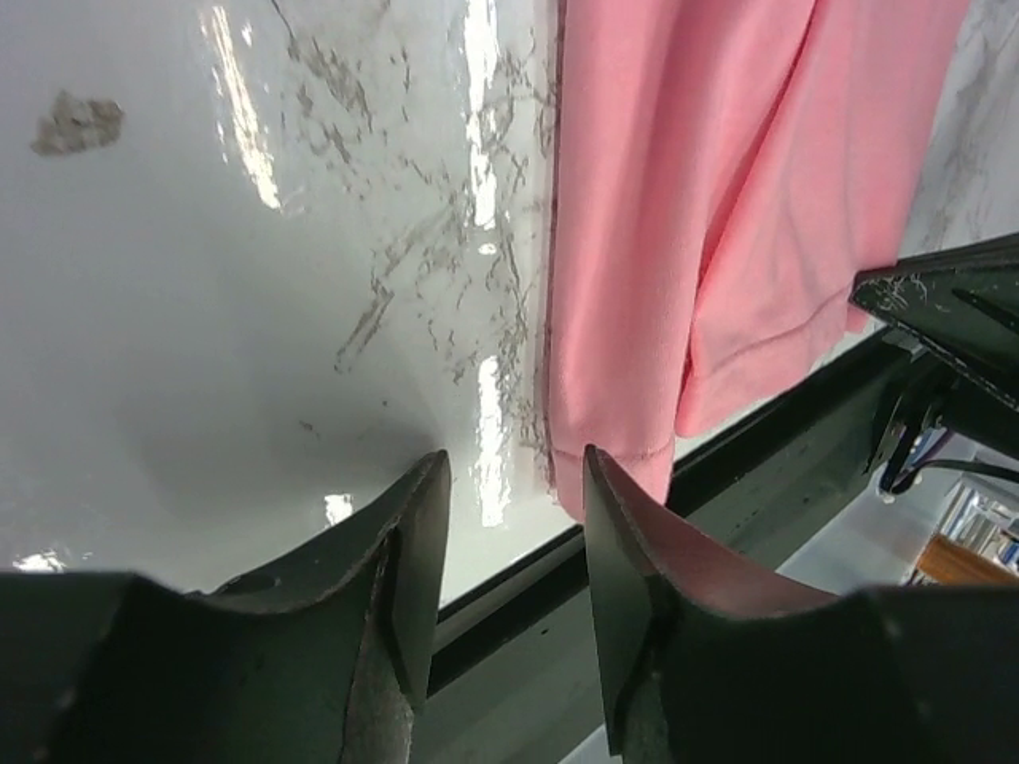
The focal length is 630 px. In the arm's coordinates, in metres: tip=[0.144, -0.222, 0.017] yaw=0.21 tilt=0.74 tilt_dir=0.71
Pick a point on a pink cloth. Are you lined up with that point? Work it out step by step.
Pink cloth: pixel (744, 136)
Where the gripper would land if lowered vertically: (480, 438)
Offset right in the picture ≈ 0.078 m
Offset up in the picture ≈ 0.065 m
Picture right, in the arm's axes = (cos(yaw), sin(yaw)) = (cos(0.21), sin(0.21)) = (0.978, 0.208)
Picture up, in the arm's axes = (-sin(yaw), cos(yaw)) = (-0.208, 0.978)
Move = offset right · picture right + offset up · picture up = 0.078 · (0.978, 0.208) + 0.065 · (-0.208, 0.978) = (0.063, 0.080) m
Goal = tip + move = (0.144, -0.222) + (0.063, 0.080) = (0.207, -0.142) m
Length of the move = √(0.063² + 0.080²) = 0.102 m
Lined up (within 0.02 m)? 0.102 ≥ 0.02, so no
